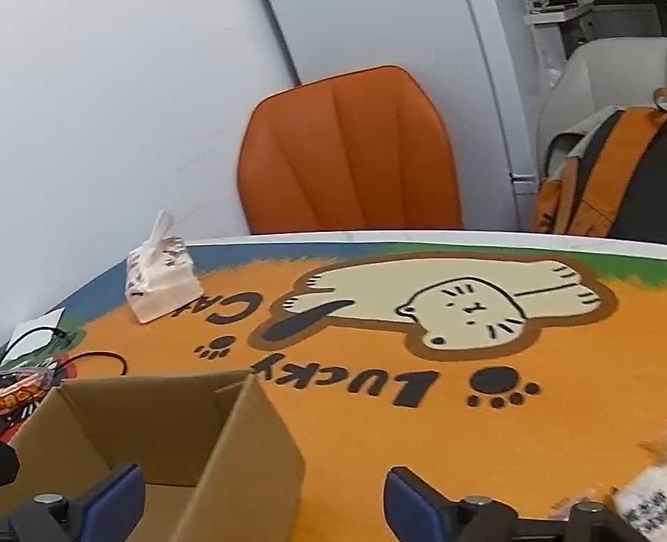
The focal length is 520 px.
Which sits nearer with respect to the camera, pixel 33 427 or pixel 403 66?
pixel 33 427

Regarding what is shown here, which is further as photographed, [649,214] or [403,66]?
[403,66]

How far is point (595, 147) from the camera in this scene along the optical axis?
0.745 metres

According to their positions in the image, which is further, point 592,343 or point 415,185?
point 415,185

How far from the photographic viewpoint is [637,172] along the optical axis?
2.200 feet

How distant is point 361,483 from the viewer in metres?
0.306

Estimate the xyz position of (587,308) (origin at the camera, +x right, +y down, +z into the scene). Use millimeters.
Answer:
(213, 24, 400)

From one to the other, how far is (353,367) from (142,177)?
0.705 meters

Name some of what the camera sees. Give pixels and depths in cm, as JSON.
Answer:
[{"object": "desk", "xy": [596, 419], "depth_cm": 29.8}]

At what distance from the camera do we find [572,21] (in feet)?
5.809

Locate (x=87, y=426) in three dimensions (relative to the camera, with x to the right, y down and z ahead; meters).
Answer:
(-0.168, 0.104, 0.319)

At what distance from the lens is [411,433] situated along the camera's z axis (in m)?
0.335

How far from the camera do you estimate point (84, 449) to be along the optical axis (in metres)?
0.319

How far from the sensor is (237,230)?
1.149m

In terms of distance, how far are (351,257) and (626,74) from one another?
624 millimetres

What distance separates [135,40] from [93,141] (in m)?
0.239

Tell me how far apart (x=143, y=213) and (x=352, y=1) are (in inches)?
25.96

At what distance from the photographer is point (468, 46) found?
1.012 m
